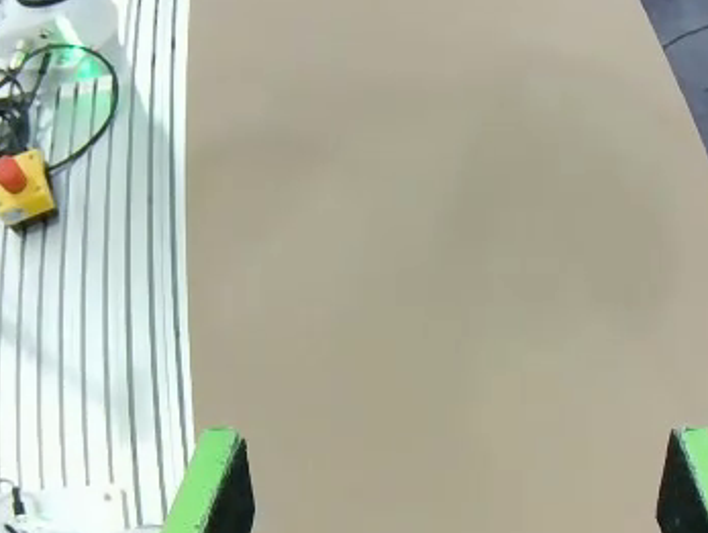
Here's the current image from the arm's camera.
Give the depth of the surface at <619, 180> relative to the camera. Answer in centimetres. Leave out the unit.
78.0
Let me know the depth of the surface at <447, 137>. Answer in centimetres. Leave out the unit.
80.9
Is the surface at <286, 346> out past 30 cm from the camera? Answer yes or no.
yes
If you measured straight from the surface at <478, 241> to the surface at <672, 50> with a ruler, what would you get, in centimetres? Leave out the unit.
166.2
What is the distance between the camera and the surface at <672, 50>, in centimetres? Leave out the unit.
204.0
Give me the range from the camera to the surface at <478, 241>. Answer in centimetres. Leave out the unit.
75.0
